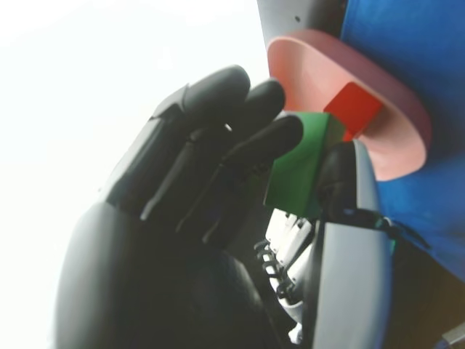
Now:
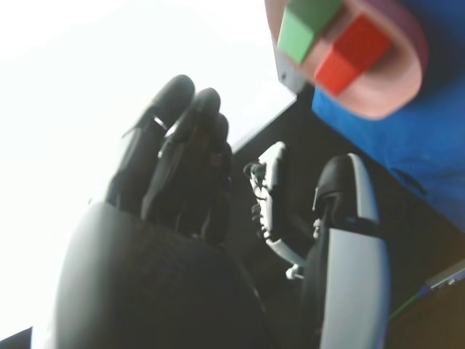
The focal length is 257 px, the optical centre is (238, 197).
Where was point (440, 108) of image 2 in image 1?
[443, 174]
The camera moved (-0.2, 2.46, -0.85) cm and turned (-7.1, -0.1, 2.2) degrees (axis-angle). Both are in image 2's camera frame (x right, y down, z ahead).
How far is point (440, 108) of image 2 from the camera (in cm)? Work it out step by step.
Match in image 1: (443, 174)
Lens distortion: too large to triangulate
Depth by eye: about 20.1 cm
